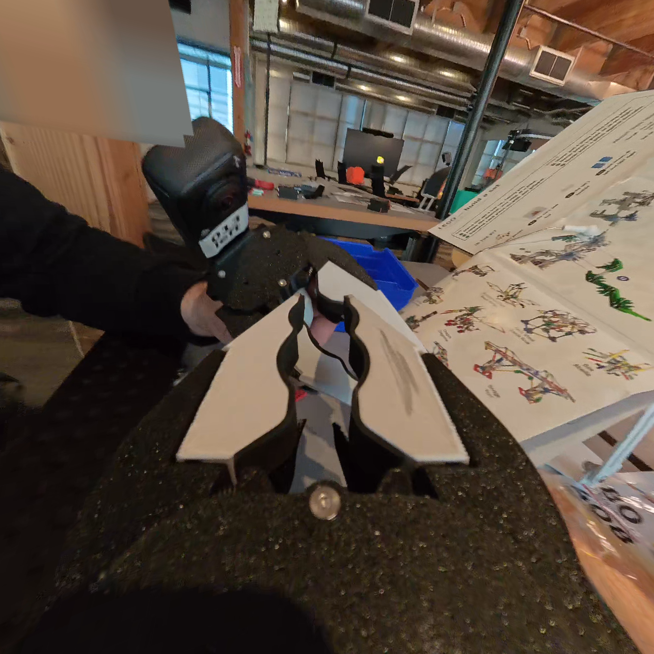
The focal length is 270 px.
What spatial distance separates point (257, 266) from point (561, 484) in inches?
13.49

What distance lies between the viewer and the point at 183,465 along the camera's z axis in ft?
0.201

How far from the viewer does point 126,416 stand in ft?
0.789

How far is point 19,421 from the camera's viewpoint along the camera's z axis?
0.734 feet

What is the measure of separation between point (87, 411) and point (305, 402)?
0.654 feet

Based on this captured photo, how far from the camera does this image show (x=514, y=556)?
0.045 metres

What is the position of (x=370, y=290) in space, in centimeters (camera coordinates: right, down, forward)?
(2.9, -2.4, 18.4)

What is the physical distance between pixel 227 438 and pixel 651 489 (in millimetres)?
437

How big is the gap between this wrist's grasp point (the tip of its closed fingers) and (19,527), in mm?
232

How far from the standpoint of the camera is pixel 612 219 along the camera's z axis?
0.250 metres

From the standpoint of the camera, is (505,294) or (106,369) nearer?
(505,294)

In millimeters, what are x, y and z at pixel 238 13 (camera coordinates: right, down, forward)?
(-1141, -4036, 3528)

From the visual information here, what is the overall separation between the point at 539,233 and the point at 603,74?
7.092m

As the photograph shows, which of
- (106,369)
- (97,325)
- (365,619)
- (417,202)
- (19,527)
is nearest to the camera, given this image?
(365,619)

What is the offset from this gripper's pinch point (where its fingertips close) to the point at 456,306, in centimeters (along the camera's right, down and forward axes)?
(11.3, -0.3, 8.8)

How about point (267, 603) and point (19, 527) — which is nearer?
point (267, 603)

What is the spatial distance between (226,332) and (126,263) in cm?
15.2

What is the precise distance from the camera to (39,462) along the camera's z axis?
198 mm

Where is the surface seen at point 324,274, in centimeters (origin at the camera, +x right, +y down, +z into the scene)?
(-0.2, -3.6, 19.0)

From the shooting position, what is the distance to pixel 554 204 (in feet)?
0.990

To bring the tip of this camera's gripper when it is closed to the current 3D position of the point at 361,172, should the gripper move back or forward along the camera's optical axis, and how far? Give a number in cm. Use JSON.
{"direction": "forward", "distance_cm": 457.6}

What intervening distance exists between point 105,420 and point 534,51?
631.7cm

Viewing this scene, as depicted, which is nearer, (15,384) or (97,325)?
(97,325)

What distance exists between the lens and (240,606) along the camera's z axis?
0.040m

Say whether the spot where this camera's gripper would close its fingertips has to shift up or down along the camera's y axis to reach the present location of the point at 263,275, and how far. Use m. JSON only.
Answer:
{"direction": "up", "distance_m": 0.020}

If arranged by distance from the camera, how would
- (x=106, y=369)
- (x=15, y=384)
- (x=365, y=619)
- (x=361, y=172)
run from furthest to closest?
(x=361, y=172) → (x=15, y=384) → (x=106, y=369) → (x=365, y=619)

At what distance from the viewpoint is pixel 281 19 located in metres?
4.215
